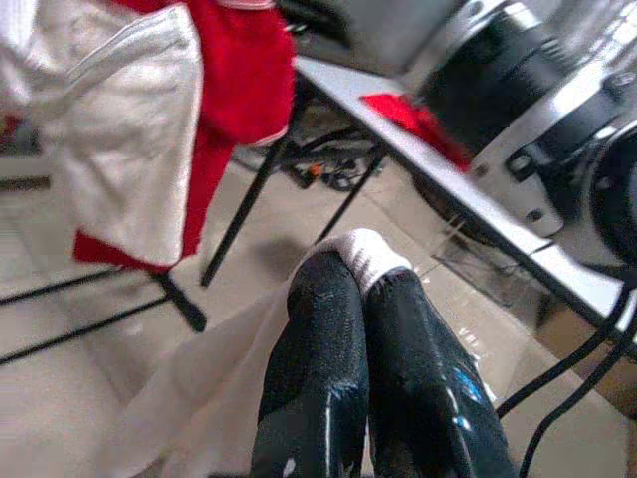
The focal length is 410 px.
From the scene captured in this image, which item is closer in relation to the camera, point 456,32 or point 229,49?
point 456,32

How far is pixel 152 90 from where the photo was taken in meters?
0.570

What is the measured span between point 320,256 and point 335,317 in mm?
20

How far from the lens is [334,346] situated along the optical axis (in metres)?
0.061

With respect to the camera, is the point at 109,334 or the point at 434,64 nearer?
the point at 434,64

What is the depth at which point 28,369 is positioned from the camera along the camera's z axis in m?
0.812

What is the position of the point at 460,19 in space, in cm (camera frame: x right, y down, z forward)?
(5.4, -8.6, 15.7)

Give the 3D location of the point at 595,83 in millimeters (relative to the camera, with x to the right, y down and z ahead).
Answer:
(100, -57, 147)

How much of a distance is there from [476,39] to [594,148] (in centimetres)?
6.0

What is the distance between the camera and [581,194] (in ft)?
0.499

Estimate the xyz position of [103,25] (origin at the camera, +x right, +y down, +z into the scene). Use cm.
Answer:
(-29.8, -29.0, 54.6)

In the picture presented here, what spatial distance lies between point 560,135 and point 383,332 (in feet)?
0.416

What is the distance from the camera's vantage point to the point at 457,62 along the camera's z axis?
6.35 inches

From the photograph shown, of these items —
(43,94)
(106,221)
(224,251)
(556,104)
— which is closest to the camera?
(556,104)

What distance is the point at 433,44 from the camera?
0.163 m

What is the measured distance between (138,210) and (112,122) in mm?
173

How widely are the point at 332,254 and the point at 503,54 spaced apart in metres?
0.122

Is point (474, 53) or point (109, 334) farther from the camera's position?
point (109, 334)

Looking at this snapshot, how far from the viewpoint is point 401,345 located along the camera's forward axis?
65mm

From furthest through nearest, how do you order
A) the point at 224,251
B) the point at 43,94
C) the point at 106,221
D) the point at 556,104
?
the point at 224,251
the point at 106,221
the point at 43,94
the point at 556,104

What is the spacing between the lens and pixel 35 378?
80.9 cm

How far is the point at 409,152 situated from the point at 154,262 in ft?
1.668

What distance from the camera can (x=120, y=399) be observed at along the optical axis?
0.843m
